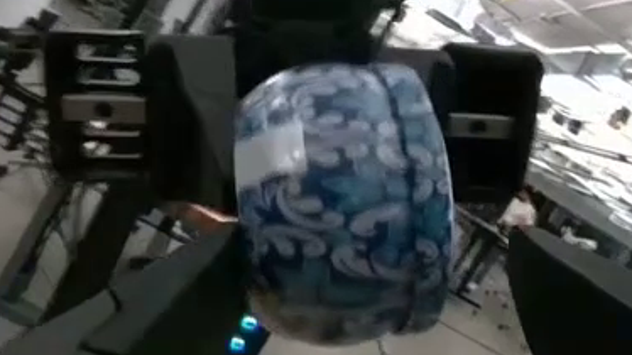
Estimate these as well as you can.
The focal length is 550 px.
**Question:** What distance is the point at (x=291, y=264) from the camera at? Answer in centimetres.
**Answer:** Its depth is about 10.5 centimetres.

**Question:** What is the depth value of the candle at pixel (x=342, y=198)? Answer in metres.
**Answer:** Around 0.102 metres.

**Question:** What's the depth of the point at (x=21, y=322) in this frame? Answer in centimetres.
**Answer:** 189.1 centimetres, roughly.

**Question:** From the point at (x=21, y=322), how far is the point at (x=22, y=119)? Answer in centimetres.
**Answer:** Straight line: 68.6 centimetres.

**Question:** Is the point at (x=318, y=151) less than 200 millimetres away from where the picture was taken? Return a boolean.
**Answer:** true

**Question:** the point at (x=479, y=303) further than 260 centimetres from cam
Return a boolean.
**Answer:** true

